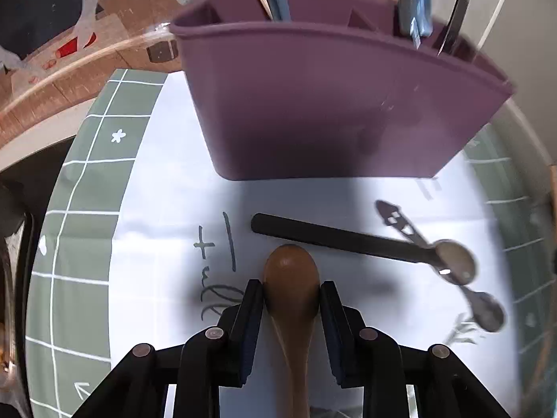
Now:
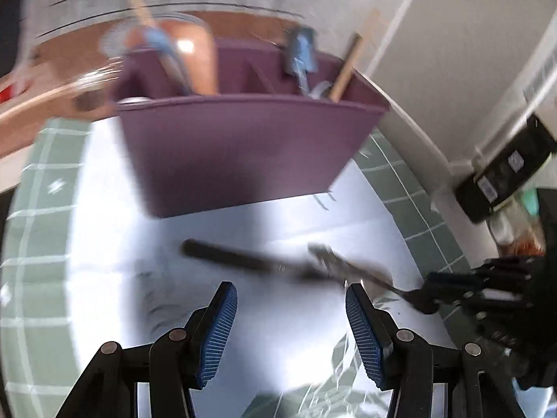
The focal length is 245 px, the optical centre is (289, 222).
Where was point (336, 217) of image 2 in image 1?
[440, 209]
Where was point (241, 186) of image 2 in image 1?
[337, 154]
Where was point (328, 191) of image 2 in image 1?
[435, 177]
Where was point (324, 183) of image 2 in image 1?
[433, 167]
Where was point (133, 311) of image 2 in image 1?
[182, 285]
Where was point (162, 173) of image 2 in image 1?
[237, 125]
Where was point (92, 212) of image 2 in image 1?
[154, 168]
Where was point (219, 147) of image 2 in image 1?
[314, 99]
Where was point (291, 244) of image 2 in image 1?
[386, 233]
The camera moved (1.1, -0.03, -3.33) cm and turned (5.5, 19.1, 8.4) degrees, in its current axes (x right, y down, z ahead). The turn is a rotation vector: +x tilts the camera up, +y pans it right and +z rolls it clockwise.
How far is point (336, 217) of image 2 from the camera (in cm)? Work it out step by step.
In image 1: (440, 209)
Lens distortion: too large to triangulate
Depth by eye ≈ 22.4 cm
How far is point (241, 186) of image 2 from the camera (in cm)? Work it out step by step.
In image 1: (337, 154)
Lens distortion: small
Corrected for the turn = (337, 154) rotated by (-5.5, -19.1, -8.4) degrees = (246, 179)
Shift in y = 179 - 186 = -7 px, too small to triangulate
Depth by eye ≈ 17.7 cm
